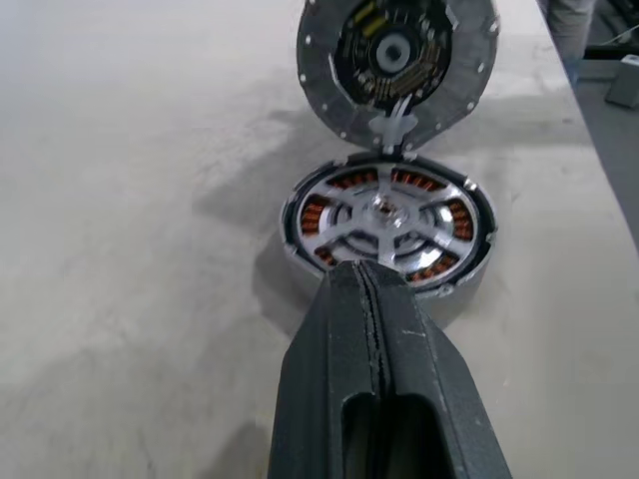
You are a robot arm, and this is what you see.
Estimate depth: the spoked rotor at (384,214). Maybe 17.5 cm.
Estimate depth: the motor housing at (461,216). Maybe 17.3 cm.
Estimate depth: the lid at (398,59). Maybe 18.5 cm.
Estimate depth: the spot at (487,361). Maybe 15.1 cm.
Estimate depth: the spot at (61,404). Maybe 15.2 cm.
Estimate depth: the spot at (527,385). Maybe 14.3 cm.
